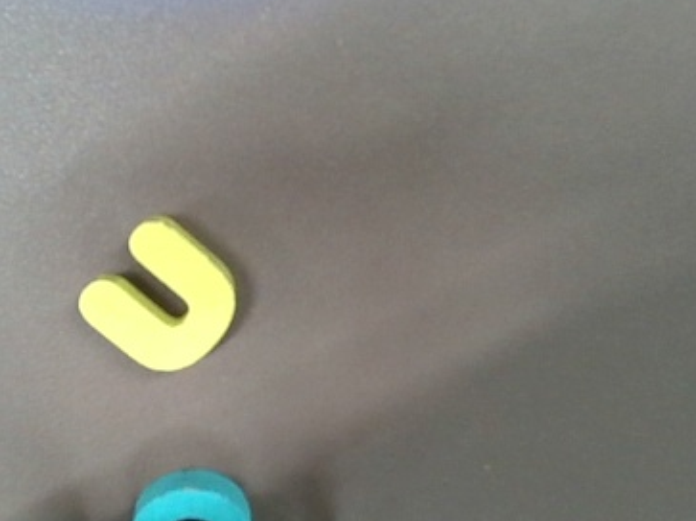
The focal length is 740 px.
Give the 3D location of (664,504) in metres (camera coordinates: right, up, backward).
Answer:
(0.064, -0.050, -0.158)

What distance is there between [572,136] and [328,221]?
0.152 ft

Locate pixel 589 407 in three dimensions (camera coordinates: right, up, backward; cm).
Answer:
(4.7, -2.9, -15.2)

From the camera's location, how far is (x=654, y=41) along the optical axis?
141mm

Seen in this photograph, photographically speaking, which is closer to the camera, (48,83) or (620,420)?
(48,83)

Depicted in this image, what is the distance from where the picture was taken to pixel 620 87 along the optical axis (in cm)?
14.2

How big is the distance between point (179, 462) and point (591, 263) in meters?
0.088

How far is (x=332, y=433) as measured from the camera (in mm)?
146

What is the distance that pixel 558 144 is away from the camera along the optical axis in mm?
142

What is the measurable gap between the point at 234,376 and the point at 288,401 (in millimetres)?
12

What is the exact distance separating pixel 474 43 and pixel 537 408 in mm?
71

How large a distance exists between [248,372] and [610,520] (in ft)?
0.266

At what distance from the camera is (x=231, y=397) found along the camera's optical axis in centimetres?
14.2

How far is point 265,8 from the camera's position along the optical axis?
13.1 centimetres

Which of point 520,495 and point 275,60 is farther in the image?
point 520,495

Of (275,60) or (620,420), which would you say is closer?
(275,60)

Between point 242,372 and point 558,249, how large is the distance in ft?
0.210

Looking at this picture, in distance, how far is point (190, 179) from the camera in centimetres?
13.4

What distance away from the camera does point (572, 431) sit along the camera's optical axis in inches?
6.00

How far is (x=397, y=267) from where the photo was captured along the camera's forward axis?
0.466 ft

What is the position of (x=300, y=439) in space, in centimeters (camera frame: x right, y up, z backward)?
(-1.0, -3.6, -14.5)
